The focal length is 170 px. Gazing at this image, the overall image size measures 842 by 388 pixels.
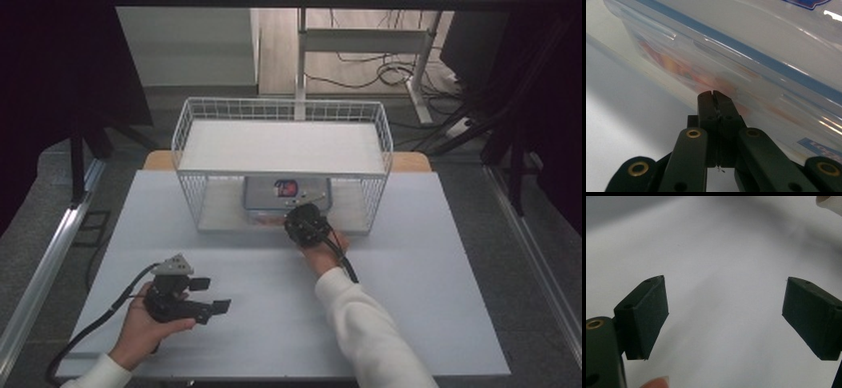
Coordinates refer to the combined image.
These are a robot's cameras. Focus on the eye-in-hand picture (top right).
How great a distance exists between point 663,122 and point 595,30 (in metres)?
0.12

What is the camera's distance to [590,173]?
0.12 metres

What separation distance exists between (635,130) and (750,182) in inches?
4.04

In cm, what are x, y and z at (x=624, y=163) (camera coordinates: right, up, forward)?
(-2.9, -2.2, 5.4)

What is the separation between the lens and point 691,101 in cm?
14.6

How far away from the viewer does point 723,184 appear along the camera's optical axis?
123mm

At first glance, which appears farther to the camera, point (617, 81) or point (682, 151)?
point (617, 81)

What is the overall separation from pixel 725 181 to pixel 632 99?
0.10 metres

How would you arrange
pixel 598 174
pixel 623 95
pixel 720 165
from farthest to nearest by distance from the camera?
pixel 623 95 → pixel 598 174 → pixel 720 165

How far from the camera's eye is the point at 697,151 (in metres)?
0.06

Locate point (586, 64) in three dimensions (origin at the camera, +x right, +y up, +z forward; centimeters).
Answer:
(-12.6, 3.1, 16.0)

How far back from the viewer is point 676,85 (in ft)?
0.51

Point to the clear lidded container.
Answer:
(767, 60)

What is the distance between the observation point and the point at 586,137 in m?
0.13

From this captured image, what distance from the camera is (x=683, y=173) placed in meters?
0.05

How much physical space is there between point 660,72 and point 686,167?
0.413 ft

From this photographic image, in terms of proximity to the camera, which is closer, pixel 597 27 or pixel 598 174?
pixel 598 174

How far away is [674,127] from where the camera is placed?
139 millimetres
